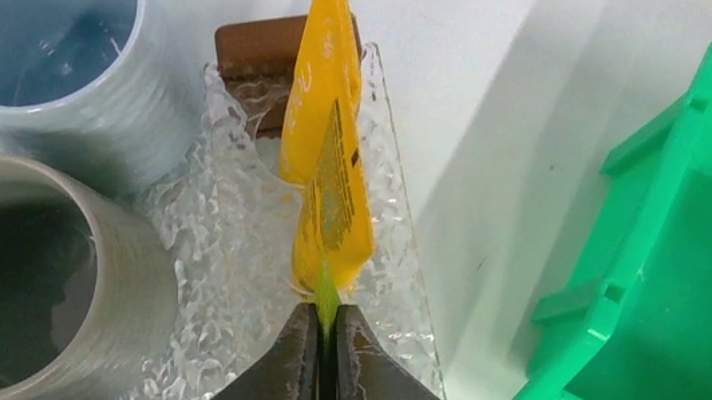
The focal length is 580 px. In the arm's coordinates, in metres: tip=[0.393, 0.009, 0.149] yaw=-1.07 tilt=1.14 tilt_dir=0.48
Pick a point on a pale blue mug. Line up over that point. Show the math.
Pale blue mug: pixel (43, 40)
Where the gripper would land: (325, 361)
Gap right in the picture ~ -0.142 m
Gap up in the picture ~ 0.157 m
Picture right, in the arm's axes = (cos(yaw), sin(yaw)) = (cos(-1.07), sin(-1.07)) = (0.480, -0.877)
Picture up, in the arm's axes = (-sin(yaw), cos(yaw)) = (0.877, 0.480)
Move = gap right * picture right + gap up * picture up = -0.142 * (0.480, -0.877) + 0.157 * (0.877, 0.480) = (0.070, 0.200) m
New position = tip + move = (0.393, 0.009) + (0.070, 0.200) = (0.463, 0.209) m
Length of the move = sqrt(0.070**2 + 0.200**2) = 0.212 m
Lined up before the move (within 0.02 m)? 0.212 >= 0.02, so no
